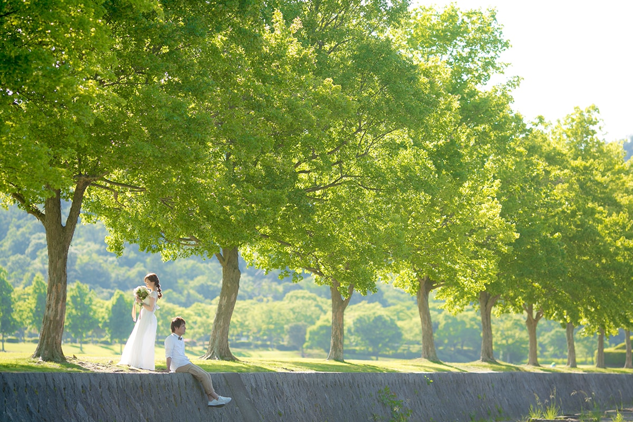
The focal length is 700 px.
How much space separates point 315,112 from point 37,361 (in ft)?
36.5

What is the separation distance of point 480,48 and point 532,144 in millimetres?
7051

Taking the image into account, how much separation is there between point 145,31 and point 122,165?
332 centimetres

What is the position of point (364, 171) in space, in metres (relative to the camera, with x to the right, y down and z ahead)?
(1.84, -1.50, 26.52)

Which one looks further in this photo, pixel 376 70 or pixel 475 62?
pixel 475 62

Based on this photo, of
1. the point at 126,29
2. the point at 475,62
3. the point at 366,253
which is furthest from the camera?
the point at 475,62

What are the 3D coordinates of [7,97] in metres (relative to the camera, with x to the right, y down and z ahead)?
(-6.08, -2.23, 13.67)

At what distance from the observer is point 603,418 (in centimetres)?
2003

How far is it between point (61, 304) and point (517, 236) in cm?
2210

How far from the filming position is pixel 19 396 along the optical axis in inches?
352

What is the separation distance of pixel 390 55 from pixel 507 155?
558 inches

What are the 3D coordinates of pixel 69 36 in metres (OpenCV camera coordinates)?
(-4.83, -3.41, 13.59)

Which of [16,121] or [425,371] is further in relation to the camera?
[425,371]

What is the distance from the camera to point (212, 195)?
66.5 feet

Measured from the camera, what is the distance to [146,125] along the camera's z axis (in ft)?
55.7

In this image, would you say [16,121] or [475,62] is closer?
[16,121]

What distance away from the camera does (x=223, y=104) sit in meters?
20.8

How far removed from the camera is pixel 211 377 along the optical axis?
38.7ft

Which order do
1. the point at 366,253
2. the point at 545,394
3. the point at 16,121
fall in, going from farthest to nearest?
the point at 366,253 → the point at 545,394 → the point at 16,121

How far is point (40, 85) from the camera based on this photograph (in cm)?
1326

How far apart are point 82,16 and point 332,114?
36.9ft

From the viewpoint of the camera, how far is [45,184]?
17453 millimetres

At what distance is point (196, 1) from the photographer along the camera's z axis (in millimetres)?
18328
